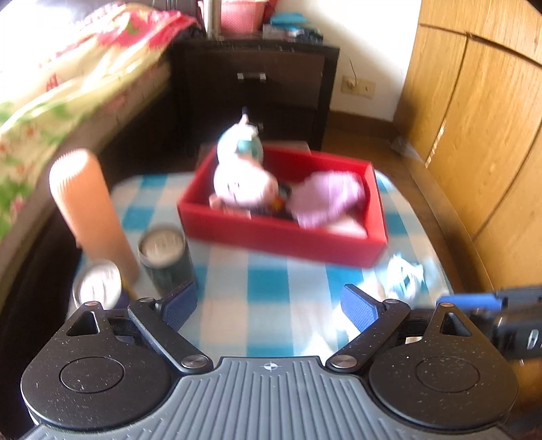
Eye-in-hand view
Operator: Straight-line distance, point column 176, row 432 to point column 121, row 197?
a: 31.4 cm b: 74.2 cm c: 48.2 cm d: 20.4 cm
Robot: c
Operator: Between point column 467, row 291 and point column 82, row 202, what's the distance?
a: 52.6 cm b: 93.7 cm c: 16.6 cm d: 29.6 cm
Robot: b
Operator: Compute the norm of the vector from point column 66, row 198 to point column 85, row 73.
a: 40.5 cm b: 59.9 cm
Robot: b
Operator: I'd like the distance from the camera to point column 82, row 202.
a: 19.2 cm b: 38.1 cm
Robot: a
Operator: Depth of point column 467, row 291 from the viewer?
a: 101.8 cm b: 60.9 cm
Robot: b
Operator: Estimate depth: point column 85, row 73.
a: 46.3 cm b: 8.9 cm c: 15.5 cm d: 26.8 cm
Robot: a
